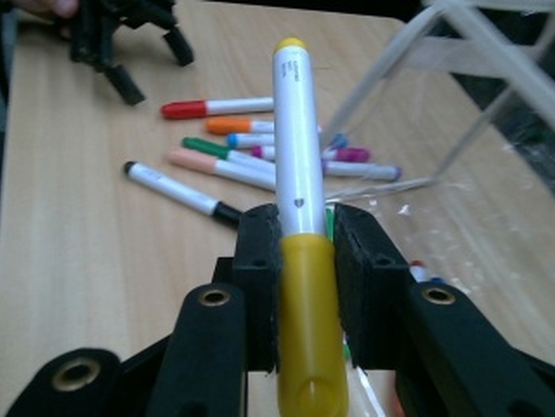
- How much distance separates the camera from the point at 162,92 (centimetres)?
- approximately 41.4 centimetres
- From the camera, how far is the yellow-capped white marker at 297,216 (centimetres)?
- approximately 11.4 centimetres
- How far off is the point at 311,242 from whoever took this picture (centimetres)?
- approximately 10.3 centimetres
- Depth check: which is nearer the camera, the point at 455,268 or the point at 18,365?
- the point at 18,365
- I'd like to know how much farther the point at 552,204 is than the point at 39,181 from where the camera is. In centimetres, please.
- approximately 16.0 centimetres
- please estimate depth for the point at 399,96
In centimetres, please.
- approximately 53.2 centimetres
